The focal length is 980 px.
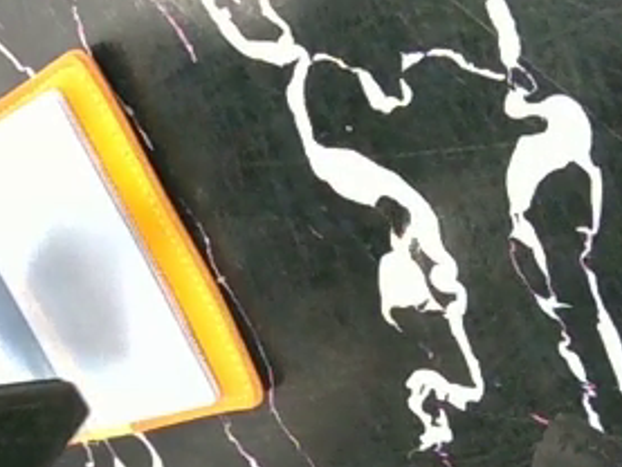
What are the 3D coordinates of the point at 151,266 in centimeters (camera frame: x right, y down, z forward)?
(-4.3, 0.9, 25.7)

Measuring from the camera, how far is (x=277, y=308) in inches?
9.83

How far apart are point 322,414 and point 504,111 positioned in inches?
3.90

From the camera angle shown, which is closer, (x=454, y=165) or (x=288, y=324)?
(x=454, y=165)

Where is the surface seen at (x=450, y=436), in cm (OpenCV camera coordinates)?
(3.4, 5.0, 23.6)

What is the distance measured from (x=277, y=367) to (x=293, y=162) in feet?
0.194

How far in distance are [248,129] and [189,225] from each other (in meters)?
0.036

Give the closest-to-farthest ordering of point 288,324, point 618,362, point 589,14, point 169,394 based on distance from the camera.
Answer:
point 589,14 → point 618,362 → point 288,324 → point 169,394

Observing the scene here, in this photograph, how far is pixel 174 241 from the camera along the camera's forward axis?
252 mm

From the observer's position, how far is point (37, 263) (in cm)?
28.1

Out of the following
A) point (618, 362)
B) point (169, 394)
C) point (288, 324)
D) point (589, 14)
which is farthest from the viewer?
point (169, 394)

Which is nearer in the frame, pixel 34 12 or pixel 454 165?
pixel 454 165

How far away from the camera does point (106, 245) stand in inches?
10.33

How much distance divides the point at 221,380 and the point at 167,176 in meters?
0.057

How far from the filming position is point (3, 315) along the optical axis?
299 mm

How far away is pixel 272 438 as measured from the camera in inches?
10.64

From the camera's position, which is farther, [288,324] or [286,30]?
[288,324]

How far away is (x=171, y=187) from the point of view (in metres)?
0.253

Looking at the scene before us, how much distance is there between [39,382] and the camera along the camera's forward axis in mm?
234

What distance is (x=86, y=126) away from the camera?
0.251m

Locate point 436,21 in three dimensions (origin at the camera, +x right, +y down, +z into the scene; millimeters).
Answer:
(25, -42, 198)
